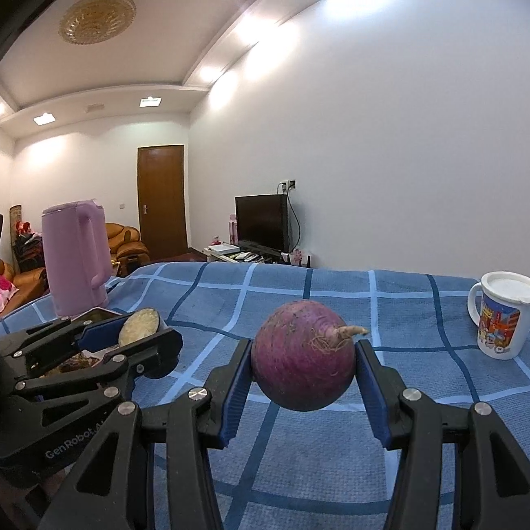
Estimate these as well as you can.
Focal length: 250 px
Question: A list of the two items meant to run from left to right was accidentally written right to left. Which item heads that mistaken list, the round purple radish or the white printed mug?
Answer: the white printed mug

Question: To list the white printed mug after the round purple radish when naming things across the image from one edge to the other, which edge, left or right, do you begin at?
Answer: left

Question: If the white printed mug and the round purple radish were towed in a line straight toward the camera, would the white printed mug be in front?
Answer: no

